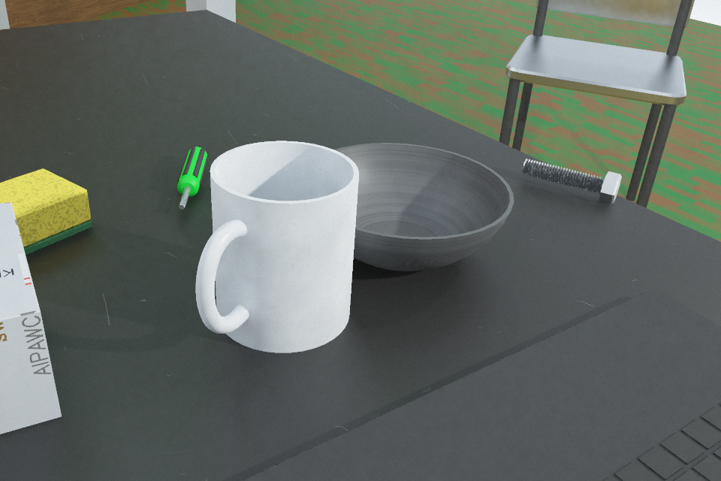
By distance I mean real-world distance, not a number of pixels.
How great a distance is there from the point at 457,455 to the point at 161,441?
0.153m

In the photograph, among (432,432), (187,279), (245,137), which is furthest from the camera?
(245,137)

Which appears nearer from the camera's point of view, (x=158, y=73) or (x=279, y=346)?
(x=279, y=346)

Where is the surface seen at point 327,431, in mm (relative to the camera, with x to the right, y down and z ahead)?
(-18, 103, 383)

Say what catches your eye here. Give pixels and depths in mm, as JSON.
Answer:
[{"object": "mug", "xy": [279, 246], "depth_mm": 398}, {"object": "bowl", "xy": [423, 205], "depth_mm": 595}]

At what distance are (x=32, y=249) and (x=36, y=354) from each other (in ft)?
0.607

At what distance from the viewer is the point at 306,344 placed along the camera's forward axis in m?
0.438

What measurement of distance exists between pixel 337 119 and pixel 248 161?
0.348m

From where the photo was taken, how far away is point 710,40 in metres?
4.207

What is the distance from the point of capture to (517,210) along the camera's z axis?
623 mm

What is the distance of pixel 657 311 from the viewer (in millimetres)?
480

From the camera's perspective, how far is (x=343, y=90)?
2.878 feet

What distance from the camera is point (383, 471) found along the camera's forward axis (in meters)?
0.346

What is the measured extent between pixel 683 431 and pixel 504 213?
186 millimetres

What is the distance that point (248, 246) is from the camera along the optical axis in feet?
1.319

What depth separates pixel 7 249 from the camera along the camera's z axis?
389mm

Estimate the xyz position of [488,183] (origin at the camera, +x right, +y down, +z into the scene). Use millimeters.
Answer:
(102, -45, 565)

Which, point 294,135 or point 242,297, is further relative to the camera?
point 294,135
